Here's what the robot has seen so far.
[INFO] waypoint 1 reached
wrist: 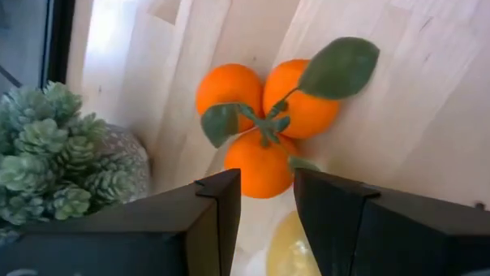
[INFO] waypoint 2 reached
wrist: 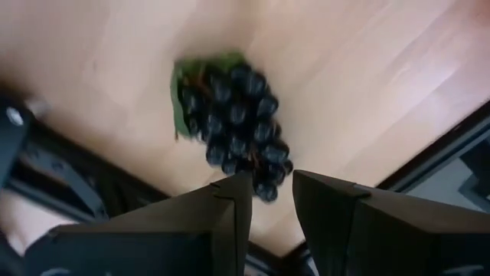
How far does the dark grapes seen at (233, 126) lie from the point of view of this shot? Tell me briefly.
Its depth is about 18.9cm.
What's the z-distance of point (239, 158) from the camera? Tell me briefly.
Approximately 19.5cm.
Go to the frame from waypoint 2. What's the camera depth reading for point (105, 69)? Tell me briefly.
About 19.4cm.
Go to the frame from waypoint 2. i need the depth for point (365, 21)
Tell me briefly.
About 18.3cm.
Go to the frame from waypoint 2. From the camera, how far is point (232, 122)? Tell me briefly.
I'd say 18.6cm.
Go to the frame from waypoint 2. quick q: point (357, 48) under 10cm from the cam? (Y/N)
N.
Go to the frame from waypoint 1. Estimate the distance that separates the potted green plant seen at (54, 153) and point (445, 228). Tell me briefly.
approx 18.8cm
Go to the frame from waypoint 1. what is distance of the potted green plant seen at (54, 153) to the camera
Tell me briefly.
About 15.7cm from the camera.
